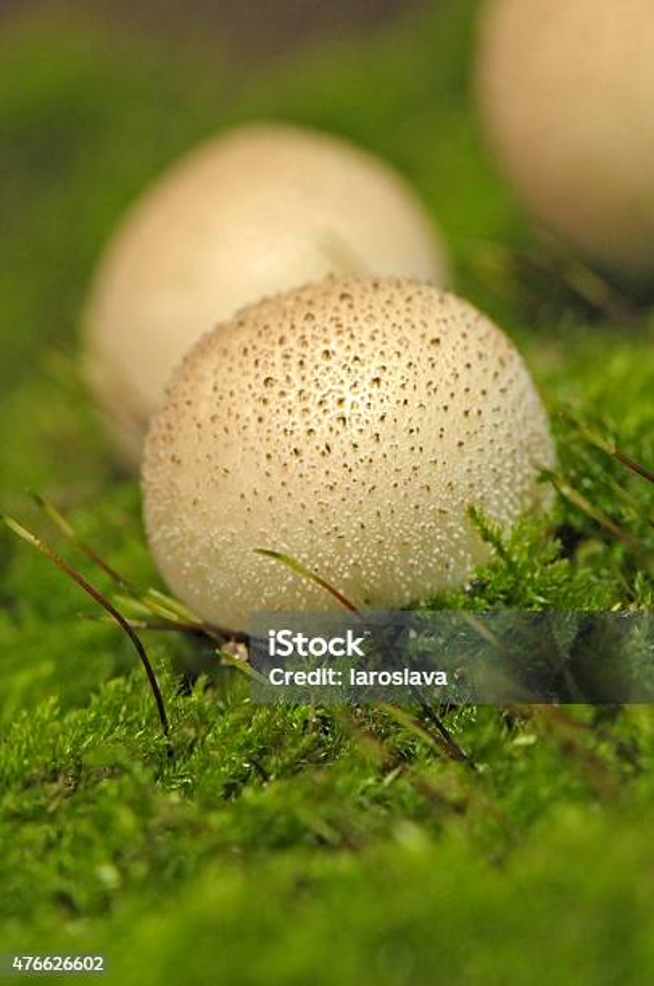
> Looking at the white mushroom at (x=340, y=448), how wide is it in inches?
1.2
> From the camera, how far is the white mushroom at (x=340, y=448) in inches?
5.6
